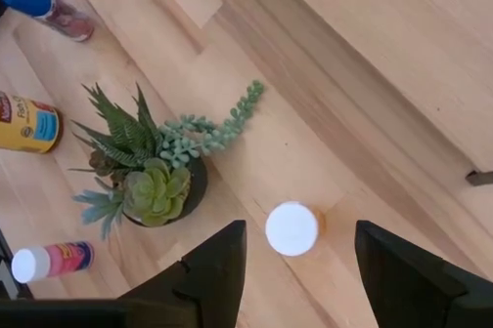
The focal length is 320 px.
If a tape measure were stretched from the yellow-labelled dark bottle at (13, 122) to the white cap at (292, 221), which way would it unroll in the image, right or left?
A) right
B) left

A)

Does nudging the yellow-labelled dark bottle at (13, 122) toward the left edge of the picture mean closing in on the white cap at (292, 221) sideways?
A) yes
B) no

B)

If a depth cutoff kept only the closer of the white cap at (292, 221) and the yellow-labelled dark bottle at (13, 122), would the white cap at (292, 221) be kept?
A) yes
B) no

A)

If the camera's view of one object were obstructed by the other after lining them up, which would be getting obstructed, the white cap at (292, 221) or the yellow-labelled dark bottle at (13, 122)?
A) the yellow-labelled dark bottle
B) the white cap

A)

